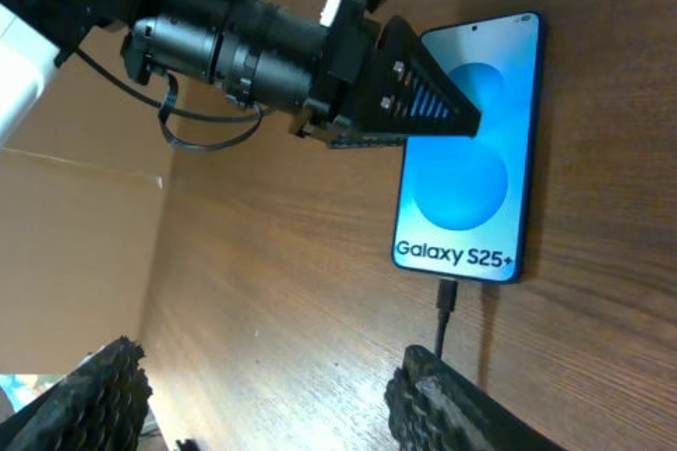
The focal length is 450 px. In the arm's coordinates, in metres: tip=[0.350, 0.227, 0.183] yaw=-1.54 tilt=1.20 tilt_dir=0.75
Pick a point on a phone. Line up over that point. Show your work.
Phone: at (466, 173)
Where the gripper would land: (674, 364)
Gap right in the image ≈ -0.073 m
Gap up in the image ≈ 0.109 m
Image right, in the arm's axes = (cos(yaw), sin(yaw)) = (cos(-1.54), sin(-1.54)) = (0.031, -1.000)
Image up, in the arm's axes = (-sin(yaw), cos(yaw)) = (1.000, 0.031)
Move = gap right * image right + gap up * image up = -0.073 * (0.031, -1.000) + 0.109 * (1.000, 0.031) = (0.107, 0.076) m
Target = tip + move = (0.350, 0.227) + (0.107, 0.076) = (0.457, 0.303) m
Length of the move = sqrt(0.107^2 + 0.076^2) = 0.131 m
Lined up before moving (within 0.02 m)? 0.131 >= 0.02, so no
